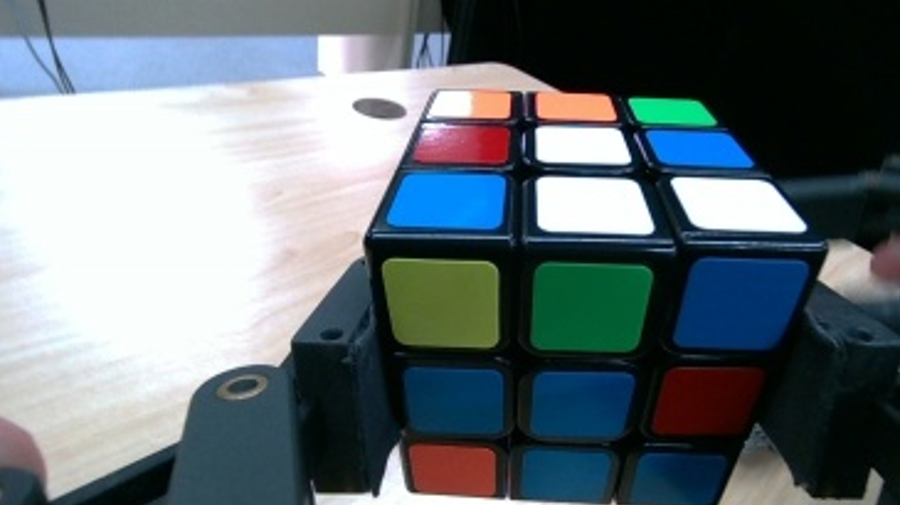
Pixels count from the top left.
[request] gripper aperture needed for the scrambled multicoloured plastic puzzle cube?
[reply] 5.9 centimeters
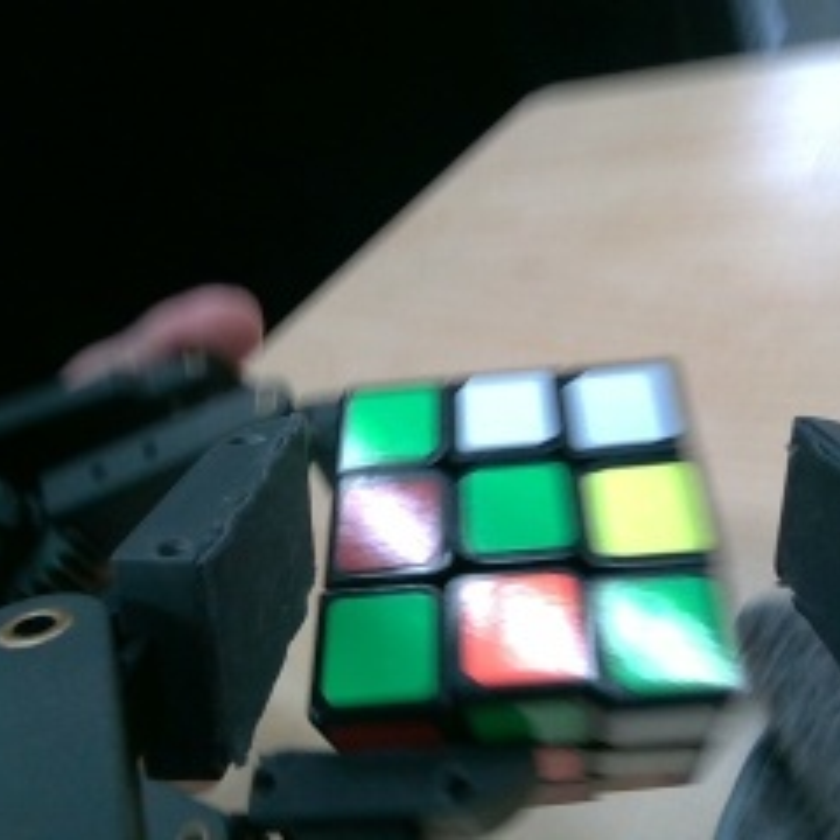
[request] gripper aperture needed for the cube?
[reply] 2.0 centimeters
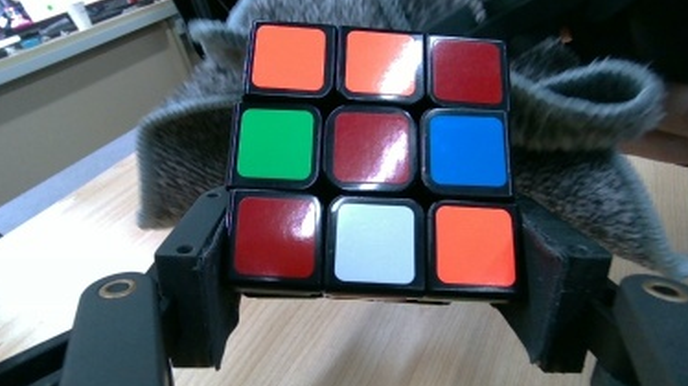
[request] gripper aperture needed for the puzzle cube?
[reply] 6.3 centimeters
